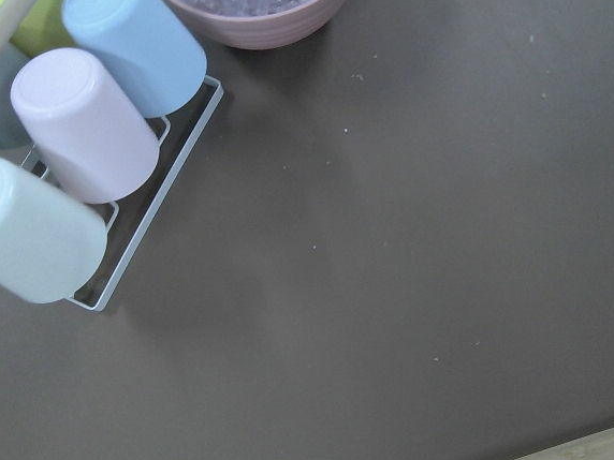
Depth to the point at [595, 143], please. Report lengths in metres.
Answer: 0.440m
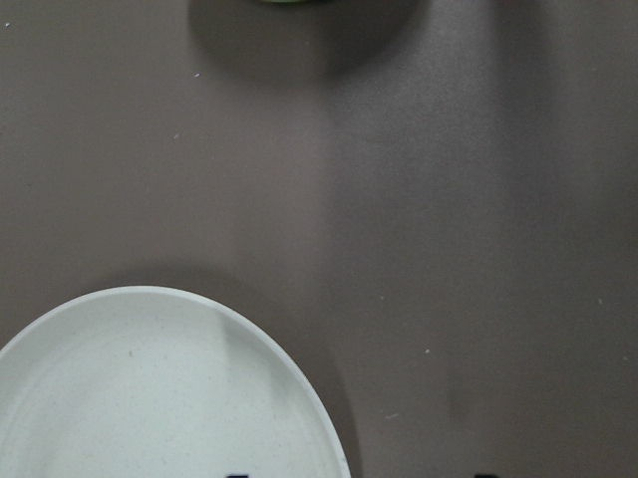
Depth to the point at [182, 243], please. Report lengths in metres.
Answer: 0.241m
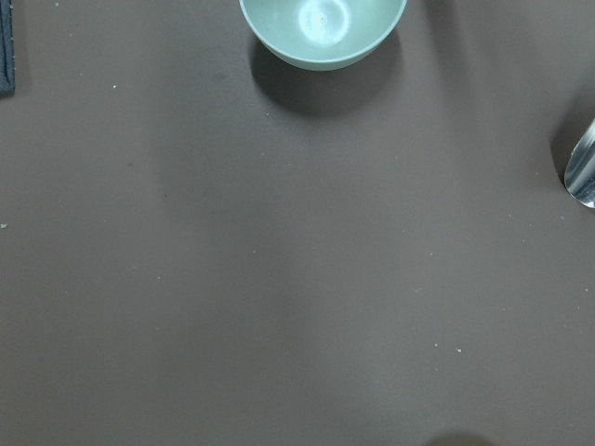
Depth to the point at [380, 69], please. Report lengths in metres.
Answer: 0.386m
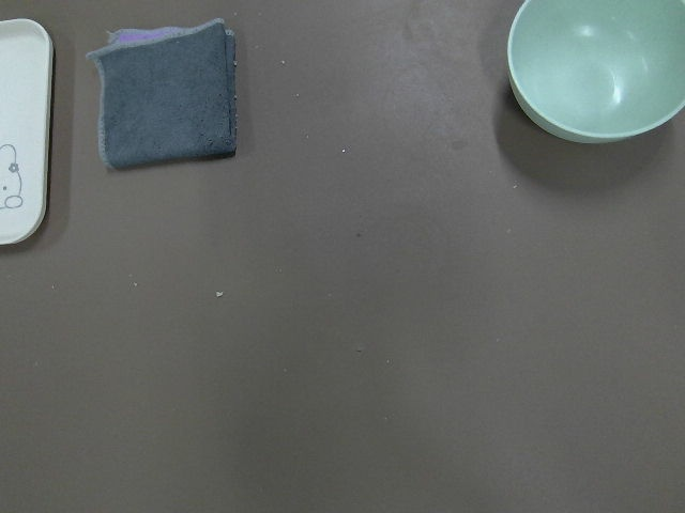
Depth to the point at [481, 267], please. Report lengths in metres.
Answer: 0.396m
